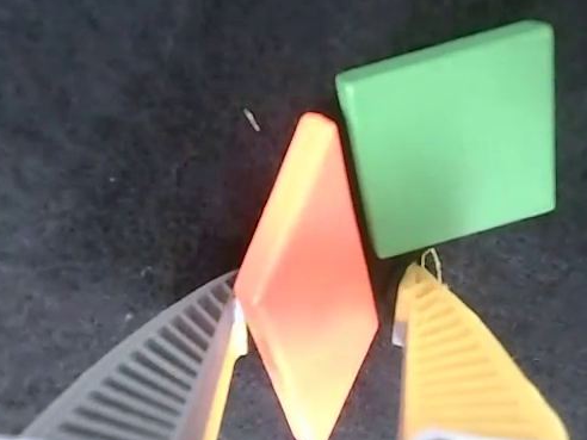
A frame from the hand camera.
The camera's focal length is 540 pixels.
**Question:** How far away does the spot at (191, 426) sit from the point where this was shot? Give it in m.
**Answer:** Looking through the camera, the spot at (191, 426) is about 0.087 m away.

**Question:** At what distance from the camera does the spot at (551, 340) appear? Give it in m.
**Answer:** The image puts the spot at (551, 340) at a depth of 0.159 m.

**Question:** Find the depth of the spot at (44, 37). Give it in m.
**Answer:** The distance between the camera and the spot at (44, 37) comes out to 0.100 m.

